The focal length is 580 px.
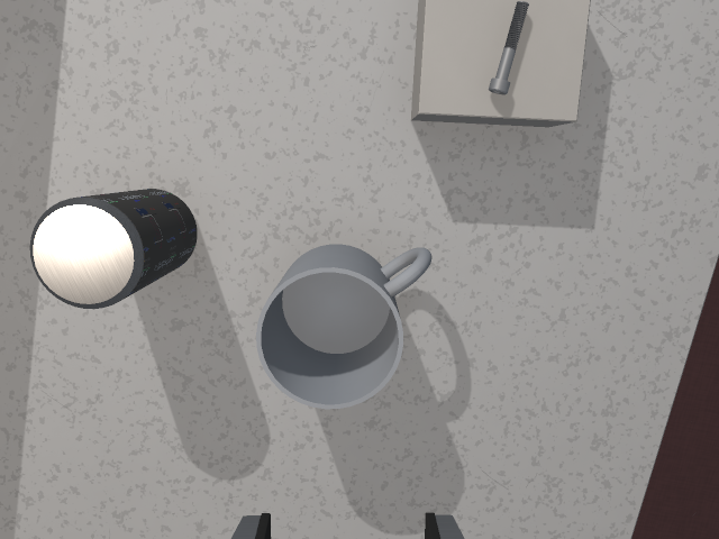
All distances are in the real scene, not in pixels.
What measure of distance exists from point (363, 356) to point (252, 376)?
0.324 ft

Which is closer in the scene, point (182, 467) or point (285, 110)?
point (285, 110)

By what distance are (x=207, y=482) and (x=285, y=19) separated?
37.7cm

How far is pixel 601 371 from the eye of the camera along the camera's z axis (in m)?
0.475

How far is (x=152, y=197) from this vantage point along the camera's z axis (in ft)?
1.316

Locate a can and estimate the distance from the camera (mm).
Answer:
[110,245], 333 mm

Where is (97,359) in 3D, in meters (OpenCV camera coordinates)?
(-0.214, 0.074, 0.473)

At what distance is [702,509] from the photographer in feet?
4.656

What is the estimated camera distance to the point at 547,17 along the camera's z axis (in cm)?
36.9

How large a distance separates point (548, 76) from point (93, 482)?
0.477m

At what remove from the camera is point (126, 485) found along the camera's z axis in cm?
49.3

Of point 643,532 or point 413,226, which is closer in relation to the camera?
point 413,226

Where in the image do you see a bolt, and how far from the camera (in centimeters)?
(509, 51), 36.3 centimeters

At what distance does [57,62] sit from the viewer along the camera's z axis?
43.2 cm

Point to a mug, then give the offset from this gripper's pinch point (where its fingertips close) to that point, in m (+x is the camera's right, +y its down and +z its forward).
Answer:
[336, 325], offset (-0.016, -0.009, 0.344)

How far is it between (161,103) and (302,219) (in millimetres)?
136

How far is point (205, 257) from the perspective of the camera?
458 mm

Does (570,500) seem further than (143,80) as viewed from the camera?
Yes

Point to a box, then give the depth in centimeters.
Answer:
[474,55], 37.3 centimeters

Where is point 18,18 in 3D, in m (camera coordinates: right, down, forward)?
(-0.250, -0.184, 0.426)

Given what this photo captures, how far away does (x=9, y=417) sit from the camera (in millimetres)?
482
